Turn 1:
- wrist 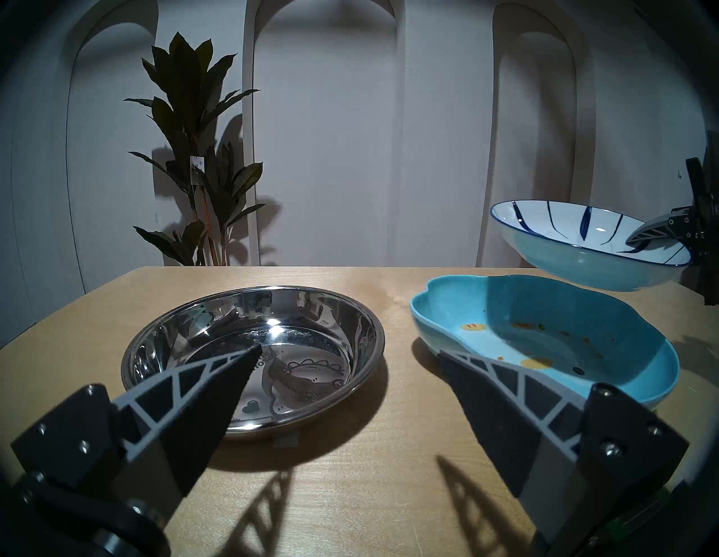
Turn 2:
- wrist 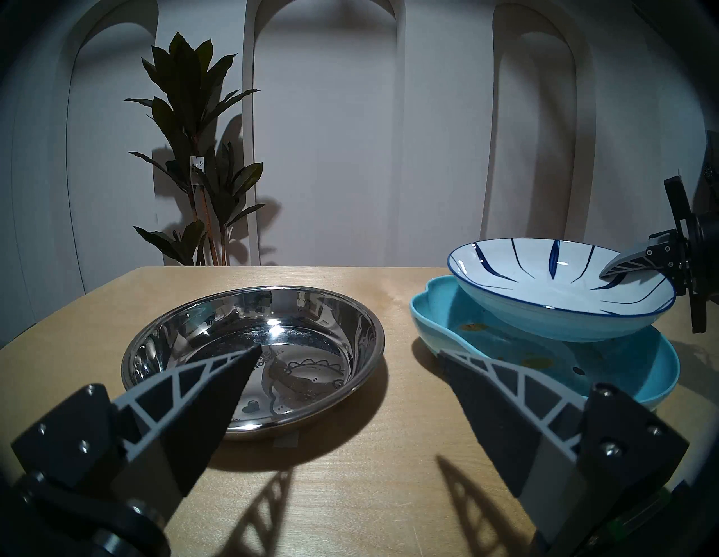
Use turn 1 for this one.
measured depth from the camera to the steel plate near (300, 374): 21.9cm.
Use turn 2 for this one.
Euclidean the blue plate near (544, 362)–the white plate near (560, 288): 11.3cm.
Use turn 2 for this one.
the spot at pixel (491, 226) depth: 174.4cm.
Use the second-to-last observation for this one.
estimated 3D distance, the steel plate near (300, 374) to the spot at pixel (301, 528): 11.6cm.
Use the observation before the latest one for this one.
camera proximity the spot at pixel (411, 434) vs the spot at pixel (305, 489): The spot at pixel (305, 489).
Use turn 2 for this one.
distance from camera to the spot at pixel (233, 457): 14.7cm.
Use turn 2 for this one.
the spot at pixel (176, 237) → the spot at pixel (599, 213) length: 254.6cm.
